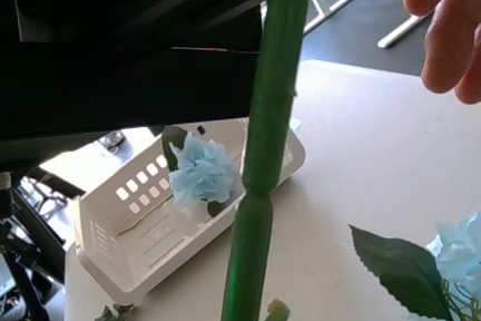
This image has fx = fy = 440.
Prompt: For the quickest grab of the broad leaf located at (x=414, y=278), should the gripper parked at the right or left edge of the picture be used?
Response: right

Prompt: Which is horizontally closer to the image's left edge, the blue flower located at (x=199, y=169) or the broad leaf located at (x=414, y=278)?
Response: the blue flower

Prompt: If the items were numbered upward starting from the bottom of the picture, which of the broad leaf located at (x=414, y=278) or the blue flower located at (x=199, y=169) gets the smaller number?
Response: the broad leaf

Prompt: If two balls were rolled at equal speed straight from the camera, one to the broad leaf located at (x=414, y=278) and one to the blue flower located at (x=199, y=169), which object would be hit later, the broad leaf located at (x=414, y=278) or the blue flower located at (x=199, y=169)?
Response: the blue flower

